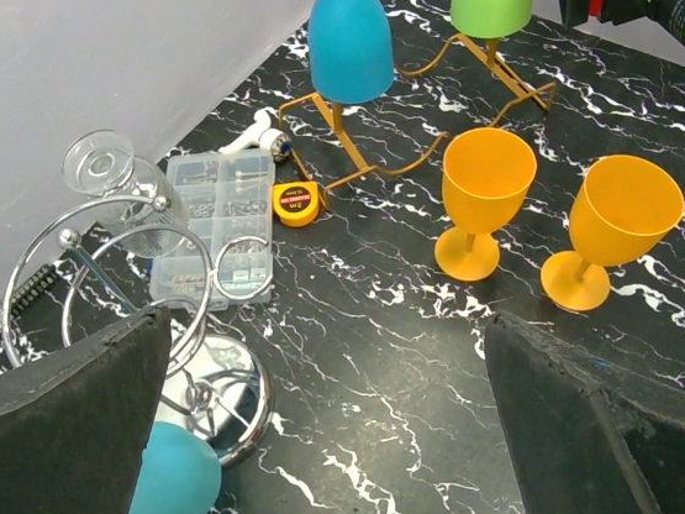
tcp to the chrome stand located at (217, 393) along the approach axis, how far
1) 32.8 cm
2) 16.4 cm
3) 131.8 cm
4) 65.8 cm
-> 2
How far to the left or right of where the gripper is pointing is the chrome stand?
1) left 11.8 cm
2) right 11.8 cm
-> 1
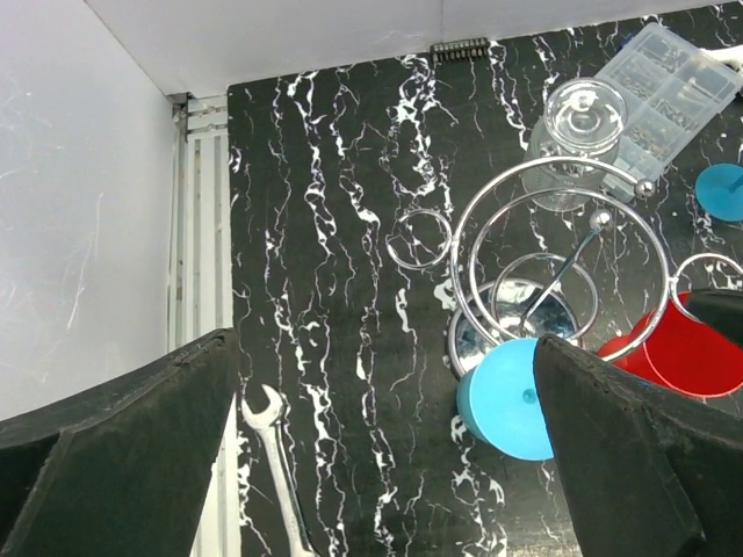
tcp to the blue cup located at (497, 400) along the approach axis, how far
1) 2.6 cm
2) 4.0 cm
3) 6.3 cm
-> 3
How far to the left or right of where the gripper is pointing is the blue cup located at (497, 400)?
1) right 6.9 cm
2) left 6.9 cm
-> 1
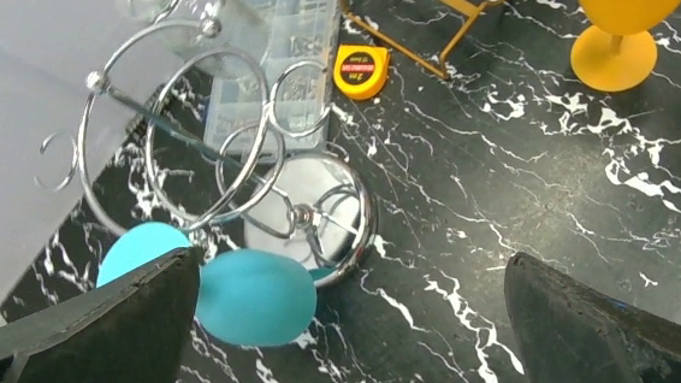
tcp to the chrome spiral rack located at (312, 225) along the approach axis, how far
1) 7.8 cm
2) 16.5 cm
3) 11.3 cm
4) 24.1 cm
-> 4
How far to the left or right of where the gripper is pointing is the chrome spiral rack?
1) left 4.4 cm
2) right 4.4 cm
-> 1
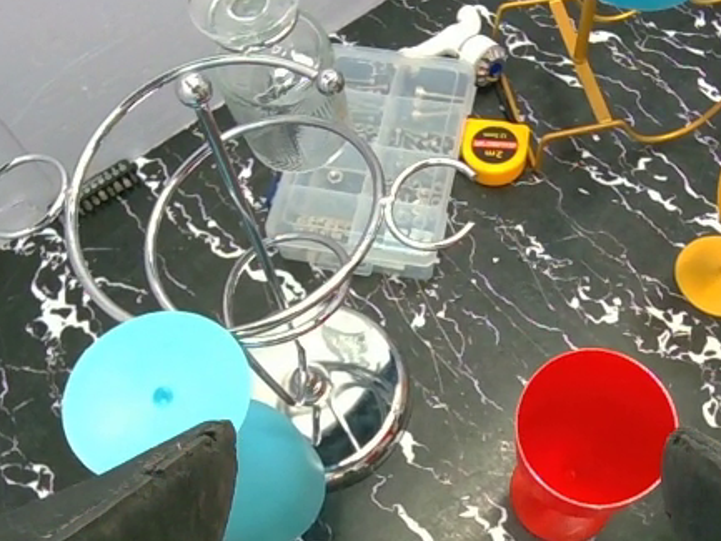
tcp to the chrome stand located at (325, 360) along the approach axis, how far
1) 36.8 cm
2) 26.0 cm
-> 2
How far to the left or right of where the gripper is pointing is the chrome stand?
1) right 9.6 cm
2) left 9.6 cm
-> 2
